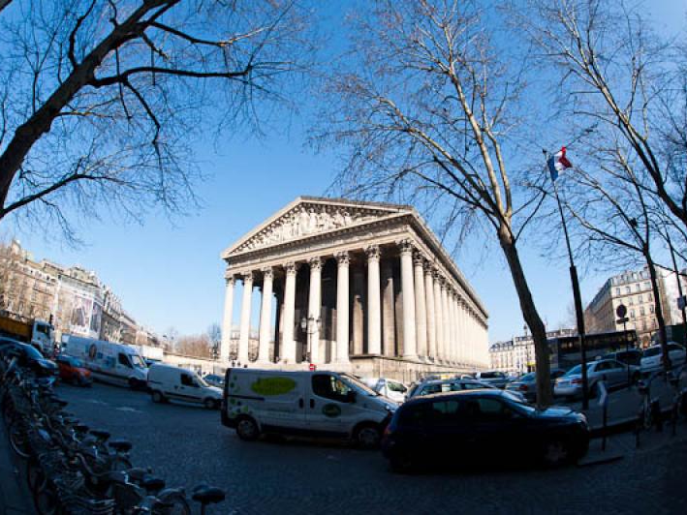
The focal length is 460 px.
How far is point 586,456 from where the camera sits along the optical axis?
7.91m

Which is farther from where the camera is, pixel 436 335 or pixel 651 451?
pixel 436 335

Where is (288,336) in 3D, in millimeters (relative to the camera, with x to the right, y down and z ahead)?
(-5062, 7283, 42758)

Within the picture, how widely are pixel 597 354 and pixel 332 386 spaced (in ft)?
104

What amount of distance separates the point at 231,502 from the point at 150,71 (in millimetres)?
6148

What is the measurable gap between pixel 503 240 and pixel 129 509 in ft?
33.0

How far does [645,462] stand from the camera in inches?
273

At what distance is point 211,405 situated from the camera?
72.3ft

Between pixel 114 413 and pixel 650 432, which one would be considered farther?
pixel 114 413

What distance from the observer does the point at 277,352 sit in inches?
2019

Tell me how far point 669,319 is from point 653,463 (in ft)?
276

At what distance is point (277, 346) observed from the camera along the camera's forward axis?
171 ft

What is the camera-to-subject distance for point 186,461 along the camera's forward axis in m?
8.99

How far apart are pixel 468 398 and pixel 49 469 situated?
6.37m

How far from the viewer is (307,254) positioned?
42.7 meters

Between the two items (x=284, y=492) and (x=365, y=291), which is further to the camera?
(x=365, y=291)

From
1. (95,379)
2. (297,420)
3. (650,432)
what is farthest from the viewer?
(95,379)

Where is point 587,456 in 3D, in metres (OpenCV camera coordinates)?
(4.24, 3.46, 7.90)

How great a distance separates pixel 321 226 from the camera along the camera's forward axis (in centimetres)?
4270

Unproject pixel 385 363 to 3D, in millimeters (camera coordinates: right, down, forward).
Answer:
(2943, 7444, 32334)

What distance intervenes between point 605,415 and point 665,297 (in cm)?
7295

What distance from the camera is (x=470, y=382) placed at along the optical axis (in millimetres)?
15111

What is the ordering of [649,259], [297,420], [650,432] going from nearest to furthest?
1. [650,432]
2. [297,420]
3. [649,259]
